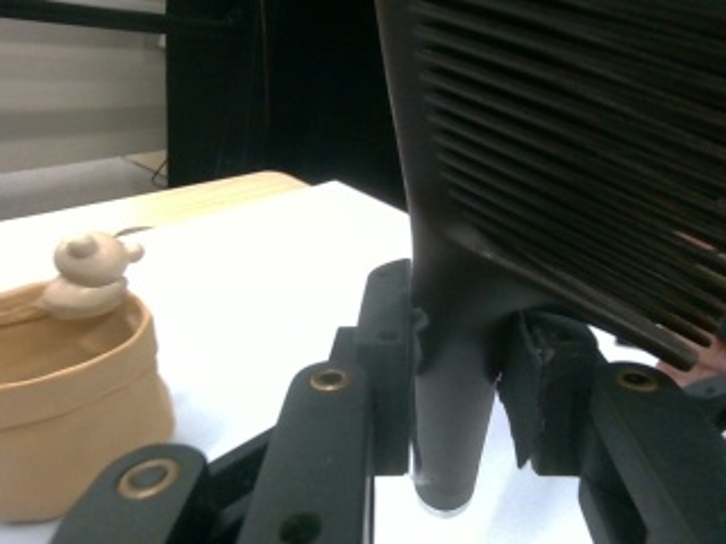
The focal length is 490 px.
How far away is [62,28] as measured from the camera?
134.3 centimetres

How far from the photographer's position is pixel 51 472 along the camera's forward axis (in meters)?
0.203

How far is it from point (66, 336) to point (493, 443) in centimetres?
23.7

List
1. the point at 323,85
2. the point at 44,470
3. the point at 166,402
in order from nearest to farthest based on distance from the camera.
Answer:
1. the point at 44,470
2. the point at 166,402
3. the point at 323,85

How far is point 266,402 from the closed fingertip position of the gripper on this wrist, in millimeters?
210

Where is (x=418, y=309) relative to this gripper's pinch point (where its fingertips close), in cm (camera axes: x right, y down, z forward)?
(-1.0, -0.1, -2.2)

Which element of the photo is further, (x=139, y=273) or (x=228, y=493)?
(x=139, y=273)

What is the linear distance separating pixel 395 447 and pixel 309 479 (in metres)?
0.028

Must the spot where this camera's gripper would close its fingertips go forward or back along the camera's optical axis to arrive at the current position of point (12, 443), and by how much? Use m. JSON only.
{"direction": "forward", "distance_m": 0.077}

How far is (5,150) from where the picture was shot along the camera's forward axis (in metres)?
1.383

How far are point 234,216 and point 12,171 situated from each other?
4.124 ft

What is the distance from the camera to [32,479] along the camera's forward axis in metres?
0.201

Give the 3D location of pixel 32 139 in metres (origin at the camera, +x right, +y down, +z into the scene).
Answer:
(-0.893, -0.361, 1.420)

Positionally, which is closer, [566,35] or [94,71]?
[566,35]

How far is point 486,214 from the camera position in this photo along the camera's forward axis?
0.249ft

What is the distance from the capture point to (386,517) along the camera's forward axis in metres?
0.242

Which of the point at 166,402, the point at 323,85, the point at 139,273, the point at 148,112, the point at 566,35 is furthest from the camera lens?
the point at 148,112

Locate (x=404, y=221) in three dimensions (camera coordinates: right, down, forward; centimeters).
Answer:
(5.0, -5.9, 56.8)

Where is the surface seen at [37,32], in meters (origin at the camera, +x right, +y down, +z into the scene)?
(-0.809, -0.599, 1.305)

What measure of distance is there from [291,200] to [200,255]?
15.8 centimetres

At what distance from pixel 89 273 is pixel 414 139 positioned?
7.51 inches

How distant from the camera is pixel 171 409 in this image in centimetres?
25.0

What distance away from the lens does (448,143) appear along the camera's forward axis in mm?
72

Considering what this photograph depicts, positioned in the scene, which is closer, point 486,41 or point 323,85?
point 486,41

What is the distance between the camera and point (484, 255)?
0.077 m

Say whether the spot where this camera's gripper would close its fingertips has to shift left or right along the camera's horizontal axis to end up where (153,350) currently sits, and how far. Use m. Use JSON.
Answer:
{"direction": "left", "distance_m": 0.110}

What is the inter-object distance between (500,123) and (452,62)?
1.1 cm
